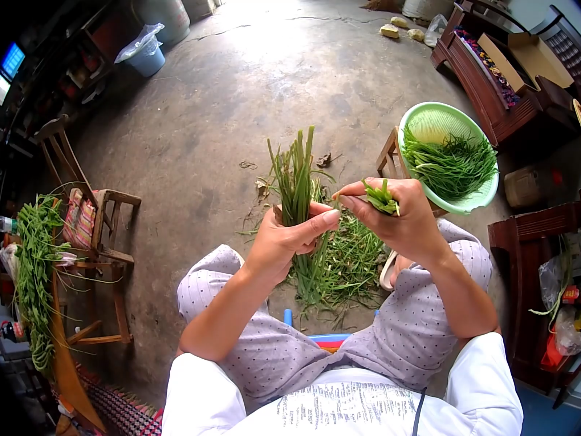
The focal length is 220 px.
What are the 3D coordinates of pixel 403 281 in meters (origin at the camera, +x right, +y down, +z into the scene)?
(0.246, 0.141, 0.434)

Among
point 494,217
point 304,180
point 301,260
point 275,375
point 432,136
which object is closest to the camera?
point 304,180

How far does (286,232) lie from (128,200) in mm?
1041

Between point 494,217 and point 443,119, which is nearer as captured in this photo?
point 443,119

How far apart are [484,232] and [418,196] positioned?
3.298 ft

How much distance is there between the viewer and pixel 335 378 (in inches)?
13.94

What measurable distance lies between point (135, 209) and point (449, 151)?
135.7 centimetres

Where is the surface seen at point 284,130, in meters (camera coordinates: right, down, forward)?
(-0.031, -0.381, 0.933)

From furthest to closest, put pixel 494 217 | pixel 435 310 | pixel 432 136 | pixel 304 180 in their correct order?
pixel 494 217 > pixel 432 136 > pixel 435 310 > pixel 304 180

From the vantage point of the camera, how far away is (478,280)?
263 millimetres

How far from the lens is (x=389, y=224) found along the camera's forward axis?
20.1cm

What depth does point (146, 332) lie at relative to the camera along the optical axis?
0.83 metres

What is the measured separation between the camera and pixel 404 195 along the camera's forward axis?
18.9 centimetres

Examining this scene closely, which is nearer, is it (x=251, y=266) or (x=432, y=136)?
(x=251, y=266)

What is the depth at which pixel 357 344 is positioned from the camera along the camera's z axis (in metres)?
0.45

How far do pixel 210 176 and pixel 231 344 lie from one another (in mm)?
772

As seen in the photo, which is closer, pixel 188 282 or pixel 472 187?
pixel 188 282

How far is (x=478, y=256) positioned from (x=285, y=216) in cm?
33.1

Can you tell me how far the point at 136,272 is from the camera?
0.88 metres

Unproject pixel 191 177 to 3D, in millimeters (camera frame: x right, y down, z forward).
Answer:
(-453, -180, 939)

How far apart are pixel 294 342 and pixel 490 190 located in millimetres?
626

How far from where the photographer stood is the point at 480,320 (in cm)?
20.5

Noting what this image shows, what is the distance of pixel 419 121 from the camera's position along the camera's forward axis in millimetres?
525
